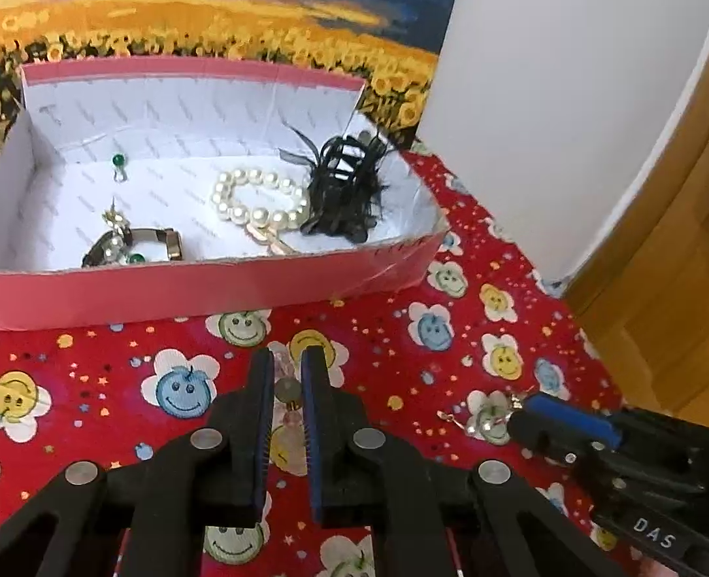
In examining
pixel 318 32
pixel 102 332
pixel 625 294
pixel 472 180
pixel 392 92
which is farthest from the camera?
pixel 625 294

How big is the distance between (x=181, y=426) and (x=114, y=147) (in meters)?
0.23

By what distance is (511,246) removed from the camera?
383 millimetres

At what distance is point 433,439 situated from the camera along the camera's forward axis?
0.21 m

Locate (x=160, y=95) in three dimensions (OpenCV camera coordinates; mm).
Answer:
(-141, -144, 251)

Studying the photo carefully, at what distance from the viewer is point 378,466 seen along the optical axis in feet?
0.25

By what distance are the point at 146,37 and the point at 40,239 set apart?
0.618 ft

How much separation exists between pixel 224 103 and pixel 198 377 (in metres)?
0.21

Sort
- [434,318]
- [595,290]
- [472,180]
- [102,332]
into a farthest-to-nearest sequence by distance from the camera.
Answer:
[595,290] > [472,180] > [434,318] > [102,332]

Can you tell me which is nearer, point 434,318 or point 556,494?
point 556,494

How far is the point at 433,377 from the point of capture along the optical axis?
245 millimetres

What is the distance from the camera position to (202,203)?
10.65 inches

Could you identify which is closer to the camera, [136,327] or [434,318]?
[136,327]

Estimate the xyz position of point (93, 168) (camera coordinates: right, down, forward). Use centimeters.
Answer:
(-20.2, -9.3, 25.8)

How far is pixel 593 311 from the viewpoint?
1166 millimetres

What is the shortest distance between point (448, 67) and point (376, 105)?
5.84 inches

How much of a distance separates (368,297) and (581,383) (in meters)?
0.19

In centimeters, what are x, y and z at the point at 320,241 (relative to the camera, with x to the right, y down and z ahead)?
(-2.4, -3.3, 28.2)

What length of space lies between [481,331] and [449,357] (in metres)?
0.04

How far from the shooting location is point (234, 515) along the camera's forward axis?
6.7cm

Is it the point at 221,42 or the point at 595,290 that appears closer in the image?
the point at 221,42

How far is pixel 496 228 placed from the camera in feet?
1.30

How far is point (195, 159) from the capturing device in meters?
0.30
